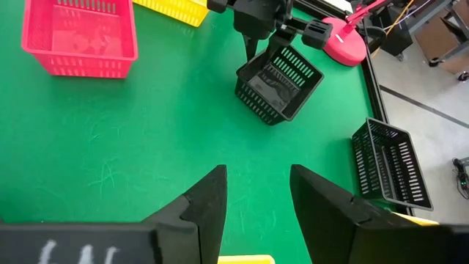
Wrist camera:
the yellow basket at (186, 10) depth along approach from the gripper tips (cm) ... 35.7
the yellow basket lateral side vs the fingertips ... left
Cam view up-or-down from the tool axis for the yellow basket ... up
